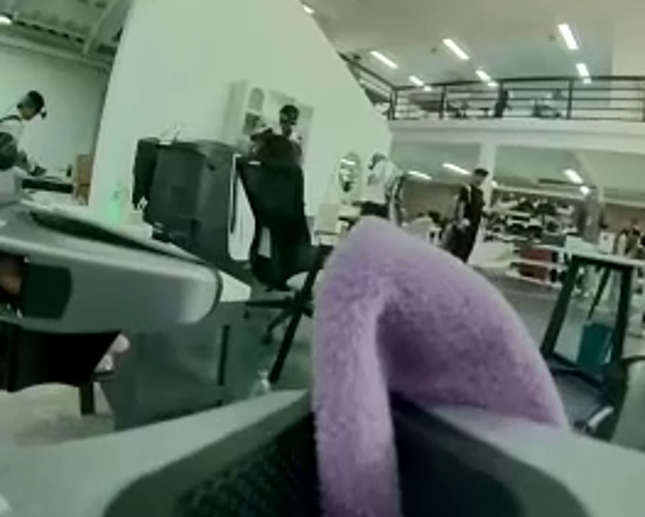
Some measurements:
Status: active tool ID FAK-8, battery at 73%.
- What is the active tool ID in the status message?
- The active tool ID is FAK-8.
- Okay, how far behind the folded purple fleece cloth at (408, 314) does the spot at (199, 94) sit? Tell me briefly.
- Approximately 2.89 m.
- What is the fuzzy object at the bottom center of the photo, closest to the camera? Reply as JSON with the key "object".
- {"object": "purple cloth"}
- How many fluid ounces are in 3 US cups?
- There are 24 US fluid ounces in 3 US cups.
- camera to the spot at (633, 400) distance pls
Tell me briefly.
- 1.66 m, roughly.
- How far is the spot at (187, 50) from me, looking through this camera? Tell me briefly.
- Approximately 2.76 m.
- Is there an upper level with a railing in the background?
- Yes, there is an upper level with a dark railing at the top right.
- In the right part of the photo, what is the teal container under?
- A table with dark legs
